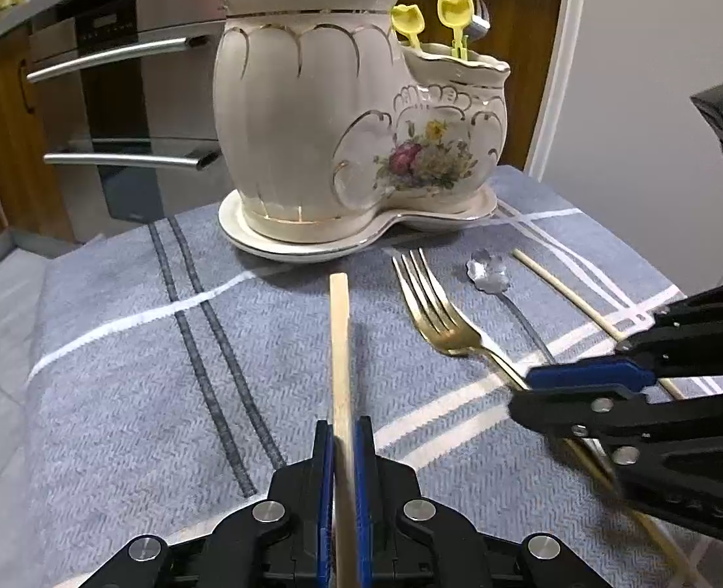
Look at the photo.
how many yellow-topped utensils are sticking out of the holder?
There are two.
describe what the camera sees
A black gripper holds a light wooden stick over a cloth-covered table with cutlery and a cream ceramic holder, while another black gripper reaches in from the right.
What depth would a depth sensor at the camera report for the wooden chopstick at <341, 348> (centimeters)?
15.2
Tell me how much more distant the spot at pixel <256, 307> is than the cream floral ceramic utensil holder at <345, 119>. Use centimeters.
3.7
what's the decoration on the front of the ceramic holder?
It has a painted bunch of flowers with gold-coloured trim.
